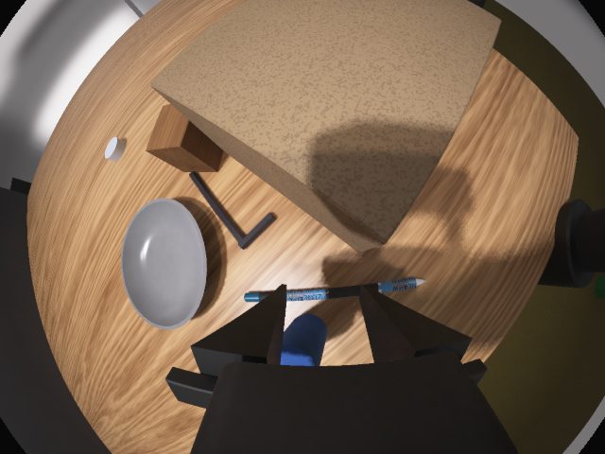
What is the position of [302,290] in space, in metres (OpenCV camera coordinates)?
(0.000, 0.043, 0.147)

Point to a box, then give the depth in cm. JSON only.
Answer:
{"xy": [336, 99], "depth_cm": 5.9}

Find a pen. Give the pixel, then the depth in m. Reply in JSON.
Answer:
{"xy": [338, 290], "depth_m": 0.140}

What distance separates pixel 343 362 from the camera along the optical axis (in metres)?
0.138

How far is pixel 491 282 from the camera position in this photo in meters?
0.125

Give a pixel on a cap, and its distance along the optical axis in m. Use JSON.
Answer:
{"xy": [114, 149], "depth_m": 0.199}

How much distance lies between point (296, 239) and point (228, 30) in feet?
0.454

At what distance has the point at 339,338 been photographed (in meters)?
0.142

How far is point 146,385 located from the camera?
165 mm

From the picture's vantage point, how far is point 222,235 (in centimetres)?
16.8

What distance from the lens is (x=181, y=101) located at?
0.236 feet

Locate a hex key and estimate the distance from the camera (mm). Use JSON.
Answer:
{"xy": [227, 219], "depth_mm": 162}

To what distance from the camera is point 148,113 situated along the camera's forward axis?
0.704 ft

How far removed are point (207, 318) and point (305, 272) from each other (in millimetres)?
92

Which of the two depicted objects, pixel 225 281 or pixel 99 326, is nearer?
pixel 225 281

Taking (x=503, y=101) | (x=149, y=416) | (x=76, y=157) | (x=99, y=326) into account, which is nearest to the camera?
(x=503, y=101)

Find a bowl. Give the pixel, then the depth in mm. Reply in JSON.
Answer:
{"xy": [164, 264], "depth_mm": 171}

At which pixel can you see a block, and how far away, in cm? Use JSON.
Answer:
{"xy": [182, 143], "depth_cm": 12.8}

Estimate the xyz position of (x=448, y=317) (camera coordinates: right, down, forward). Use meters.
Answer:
(0.107, 0.066, 0.129)

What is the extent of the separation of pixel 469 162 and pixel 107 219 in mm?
389

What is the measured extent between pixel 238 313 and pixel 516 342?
5.443 feet

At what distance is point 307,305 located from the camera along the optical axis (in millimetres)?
149

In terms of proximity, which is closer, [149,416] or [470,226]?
[470,226]
